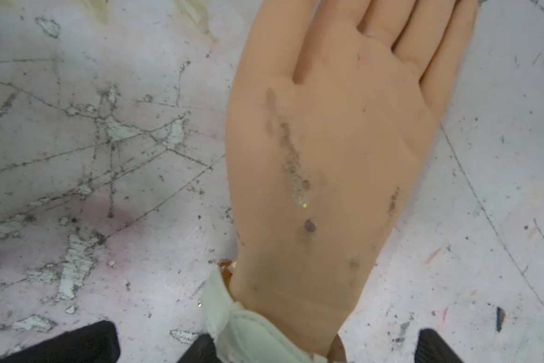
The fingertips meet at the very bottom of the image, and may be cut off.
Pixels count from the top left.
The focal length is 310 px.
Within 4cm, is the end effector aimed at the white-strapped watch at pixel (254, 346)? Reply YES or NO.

YES

